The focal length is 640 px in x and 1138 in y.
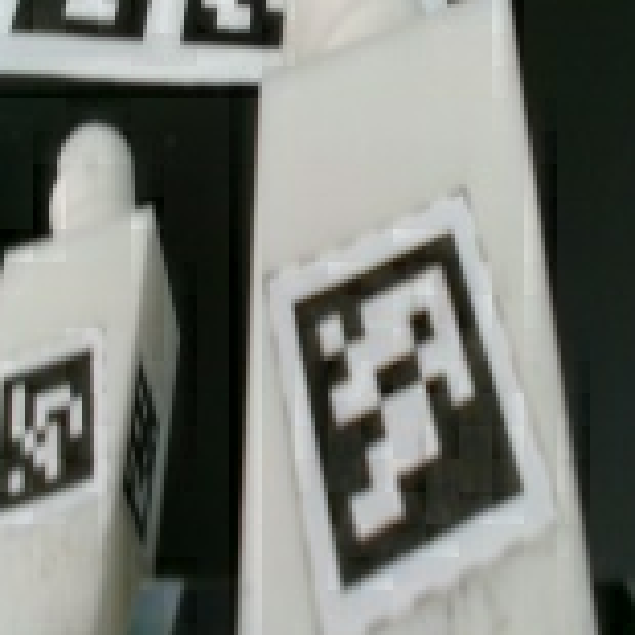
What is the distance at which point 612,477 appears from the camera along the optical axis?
7.00 inches

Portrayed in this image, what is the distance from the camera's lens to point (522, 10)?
24.1 centimetres

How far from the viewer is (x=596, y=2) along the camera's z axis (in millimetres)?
241

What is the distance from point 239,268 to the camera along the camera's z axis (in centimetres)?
20.5

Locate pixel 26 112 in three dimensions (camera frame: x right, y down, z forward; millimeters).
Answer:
(-99, -40, 230)

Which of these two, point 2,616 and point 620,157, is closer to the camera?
point 2,616

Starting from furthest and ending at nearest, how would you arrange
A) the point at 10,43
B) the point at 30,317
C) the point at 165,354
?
the point at 10,43 → the point at 165,354 → the point at 30,317

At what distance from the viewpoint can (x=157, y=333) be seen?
17.5 centimetres

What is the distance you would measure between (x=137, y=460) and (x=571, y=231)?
0.455ft

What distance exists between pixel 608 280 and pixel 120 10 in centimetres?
18.1

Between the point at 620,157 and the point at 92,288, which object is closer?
the point at 92,288

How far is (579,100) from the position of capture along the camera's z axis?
0.737ft

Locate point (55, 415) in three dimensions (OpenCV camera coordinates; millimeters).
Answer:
(-58, 12, 151)

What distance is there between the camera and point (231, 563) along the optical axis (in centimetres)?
17.4

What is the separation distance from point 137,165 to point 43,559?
0.098 meters

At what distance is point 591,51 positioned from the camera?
23.3 centimetres

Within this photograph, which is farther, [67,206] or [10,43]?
[10,43]

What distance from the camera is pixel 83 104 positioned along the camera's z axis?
23.0cm

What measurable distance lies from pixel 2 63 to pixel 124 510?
0.133 m

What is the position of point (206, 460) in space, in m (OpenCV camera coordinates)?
(-0.031, 0.023, 0.185)

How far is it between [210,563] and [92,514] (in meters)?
0.040

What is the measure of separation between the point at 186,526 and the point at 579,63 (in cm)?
16.5

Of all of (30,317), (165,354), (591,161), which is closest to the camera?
(30,317)
